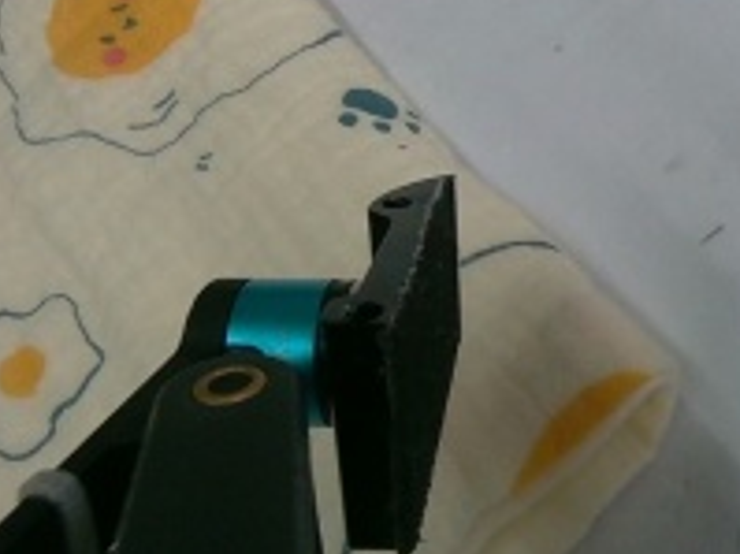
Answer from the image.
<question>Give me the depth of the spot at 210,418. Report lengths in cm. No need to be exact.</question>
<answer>7 centimeters</answer>
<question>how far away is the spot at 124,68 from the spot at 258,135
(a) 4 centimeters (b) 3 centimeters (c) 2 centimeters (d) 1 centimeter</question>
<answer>a</answer>
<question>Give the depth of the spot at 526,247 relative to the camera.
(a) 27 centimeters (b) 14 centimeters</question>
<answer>b</answer>
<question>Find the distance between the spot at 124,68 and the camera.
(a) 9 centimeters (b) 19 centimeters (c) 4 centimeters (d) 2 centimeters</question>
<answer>b</answer>
